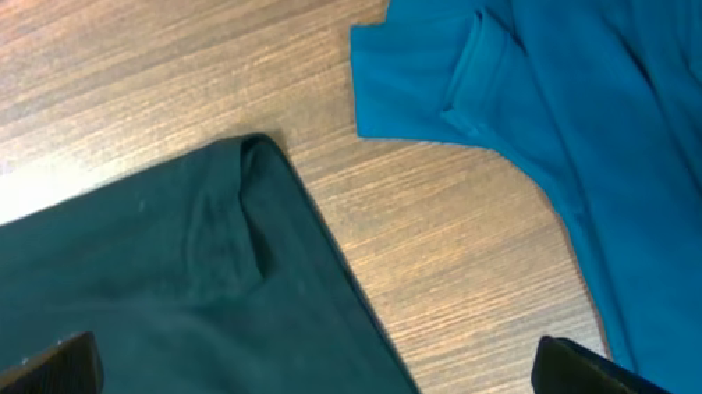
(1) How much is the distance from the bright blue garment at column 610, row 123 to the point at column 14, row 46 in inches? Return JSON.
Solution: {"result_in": 17.6}
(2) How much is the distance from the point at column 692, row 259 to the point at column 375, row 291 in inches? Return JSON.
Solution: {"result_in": 7.9}
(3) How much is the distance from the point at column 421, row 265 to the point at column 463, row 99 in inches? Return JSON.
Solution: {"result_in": 4.5}
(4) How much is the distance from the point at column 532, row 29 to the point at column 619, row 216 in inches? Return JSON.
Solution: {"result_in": 5.3}
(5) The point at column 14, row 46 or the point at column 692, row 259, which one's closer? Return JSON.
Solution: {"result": "point at column 692, row 259"}
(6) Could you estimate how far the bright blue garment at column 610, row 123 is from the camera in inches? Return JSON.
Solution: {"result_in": 11.9}
